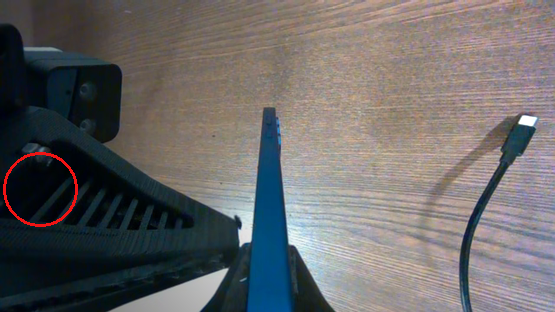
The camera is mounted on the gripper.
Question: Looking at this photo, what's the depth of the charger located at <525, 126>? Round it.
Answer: 17 centimeters

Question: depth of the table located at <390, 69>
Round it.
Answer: 21 centimeters

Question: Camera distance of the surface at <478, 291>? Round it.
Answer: 19 centimeters

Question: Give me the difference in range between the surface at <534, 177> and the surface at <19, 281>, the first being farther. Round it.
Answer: 11 centimeters

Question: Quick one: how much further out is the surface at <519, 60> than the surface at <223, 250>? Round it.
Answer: 8 centimeters

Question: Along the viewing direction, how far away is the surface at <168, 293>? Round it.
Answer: 39 centimeters

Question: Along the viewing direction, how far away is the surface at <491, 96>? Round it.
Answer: 18 centimeters

